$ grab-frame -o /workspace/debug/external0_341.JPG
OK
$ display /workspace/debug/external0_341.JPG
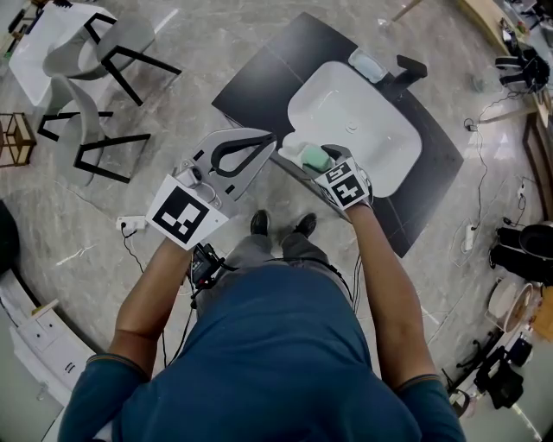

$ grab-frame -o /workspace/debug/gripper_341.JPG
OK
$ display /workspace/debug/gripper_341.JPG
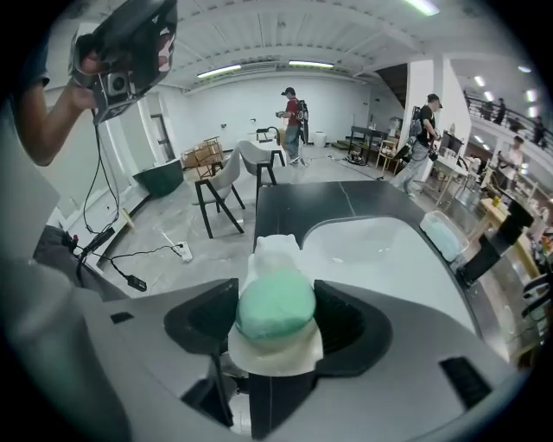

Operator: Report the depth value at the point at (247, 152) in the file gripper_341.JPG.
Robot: 116 cm
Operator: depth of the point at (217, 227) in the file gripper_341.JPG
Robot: 135 cm
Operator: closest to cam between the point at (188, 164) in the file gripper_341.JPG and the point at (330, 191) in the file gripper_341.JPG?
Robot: the point at (330, 191) in the file gripper_341.JPG
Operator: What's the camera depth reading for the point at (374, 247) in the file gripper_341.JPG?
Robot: 28 cm
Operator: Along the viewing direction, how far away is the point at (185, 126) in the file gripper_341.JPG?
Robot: 348 cm
